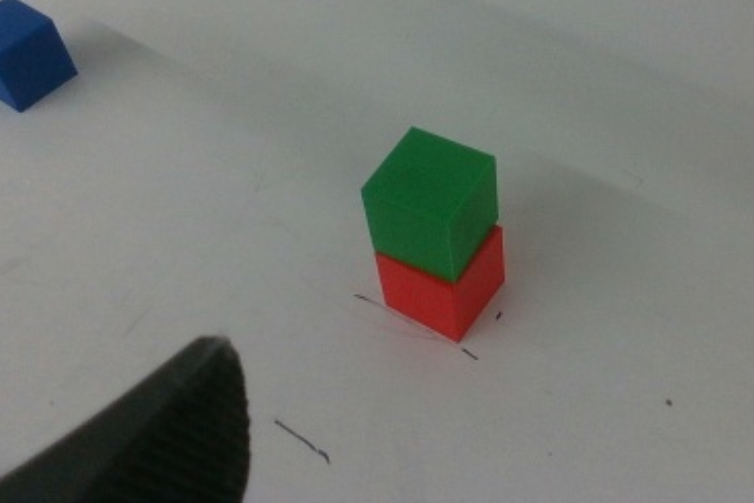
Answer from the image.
The camera is separated from the green square at 430,191 by forty-five centimetres.
Measured left/right from the fingertips, the green square at 430,191 sits three centimetres left.
